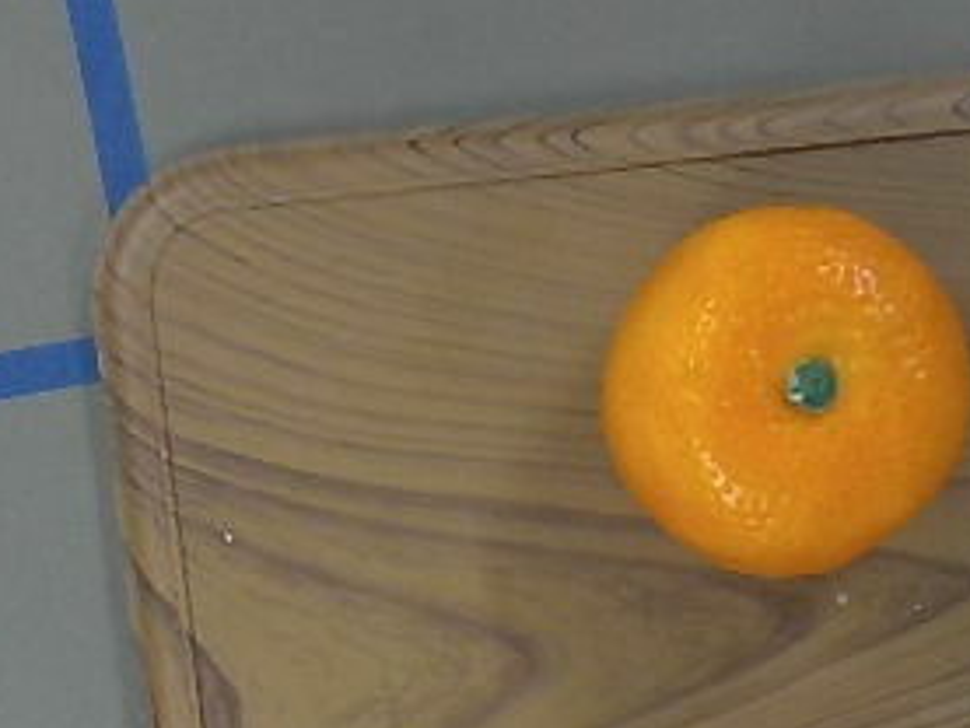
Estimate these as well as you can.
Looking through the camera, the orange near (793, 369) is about 0.293 m away.
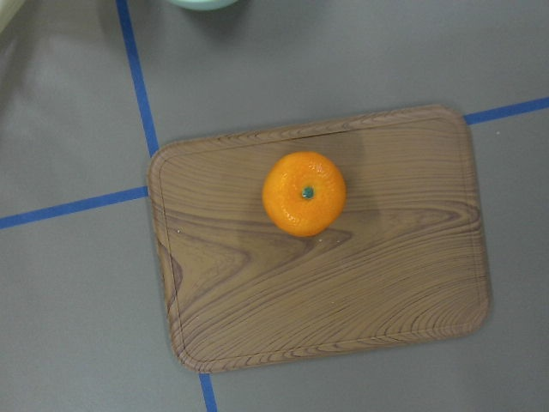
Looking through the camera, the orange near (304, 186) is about 0.316 m away.
